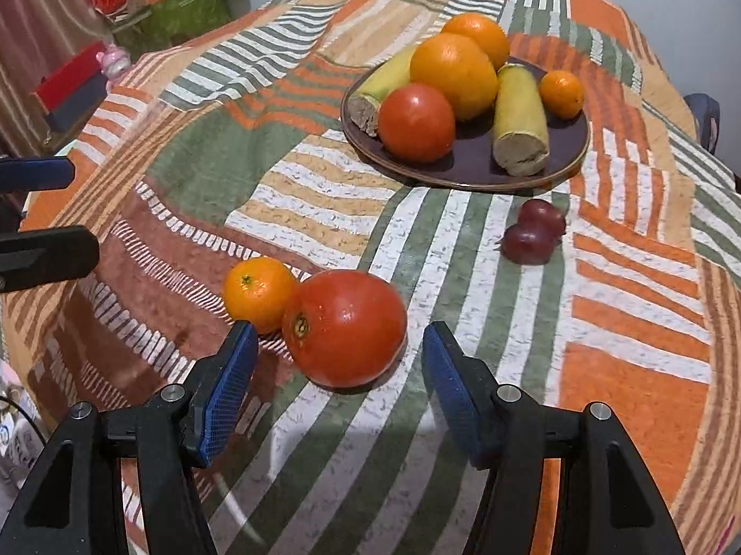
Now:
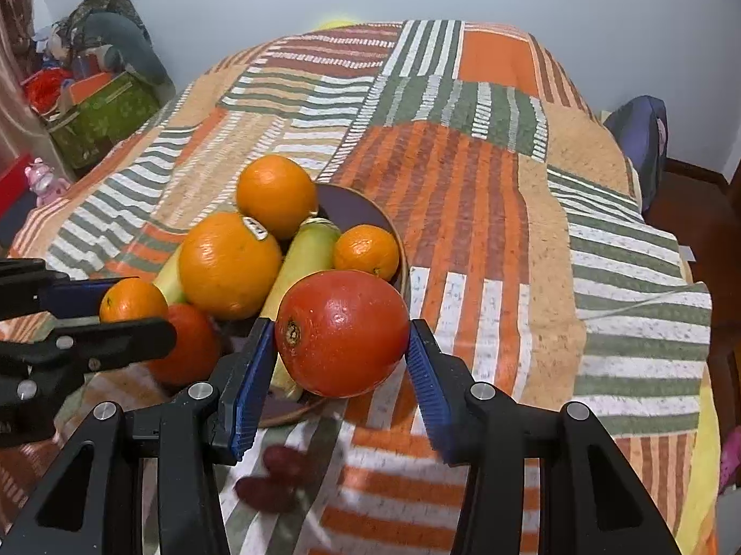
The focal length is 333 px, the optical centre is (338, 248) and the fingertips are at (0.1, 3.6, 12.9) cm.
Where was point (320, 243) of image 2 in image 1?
[527, 77]
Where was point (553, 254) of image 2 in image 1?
[661, 143]
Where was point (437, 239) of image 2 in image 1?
[590, 107]
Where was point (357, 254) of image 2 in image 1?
[563, 85]
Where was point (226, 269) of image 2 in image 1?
[469, 69]
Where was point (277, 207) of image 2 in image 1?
[489, 45]
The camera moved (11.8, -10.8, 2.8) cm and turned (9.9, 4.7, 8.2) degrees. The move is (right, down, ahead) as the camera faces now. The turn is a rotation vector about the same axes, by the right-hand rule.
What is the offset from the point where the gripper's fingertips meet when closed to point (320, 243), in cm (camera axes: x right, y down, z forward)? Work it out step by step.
Match in image 1: (527, 77)
Lens distortion: too large to triangulate
Estimated depth ≈ 19.9 cm
Right of the camera = (x - centre x) · depth / focal length = (320 - 338) · 19.9 / 333 = -1.1 cm
Down from the camera = (y - centre y) · depth / focal length = (243 - 248) · 19.9 / 333 = -0.3 cm
From the fingertips = (right, down, depth) - fingertips = (-1.1, -0.3, 19.9) - (0.1, 3.6, 12.9) = (-1.2, -3.9, 7.0) cm
Between the fingers? no
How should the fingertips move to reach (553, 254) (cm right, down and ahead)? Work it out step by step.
Match in image 1: (661, 143)
Lens distortion: too large to triangulate
Estimated depth ≈ 19.5 cm
Right of the camera ≈ 14.9 cm
Down from the camera ≈ 0.4 cm
From the fingertips = (right, down, depth) - fingertips = (14.9, 0.4, 19.5) - (0.1, 3.6, 12.9) = (14.8, -3.2, 6.6) cm
Between the fingers? no
